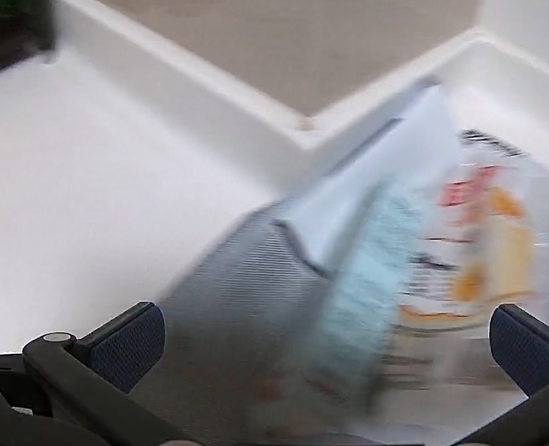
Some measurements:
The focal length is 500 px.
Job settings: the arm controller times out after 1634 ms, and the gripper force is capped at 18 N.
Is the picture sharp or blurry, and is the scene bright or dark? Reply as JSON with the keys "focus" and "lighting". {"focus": "blurry", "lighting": "bright"}
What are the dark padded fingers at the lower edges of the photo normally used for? They are normally used for gripping and holding objects.
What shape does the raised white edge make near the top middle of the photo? An angled corner, like a V
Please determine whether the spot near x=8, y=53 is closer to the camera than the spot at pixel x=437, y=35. no
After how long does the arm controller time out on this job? The arm controller times out after 1634 ms.
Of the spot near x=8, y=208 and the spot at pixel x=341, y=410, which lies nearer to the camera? the spot at pixel x=341, y=410
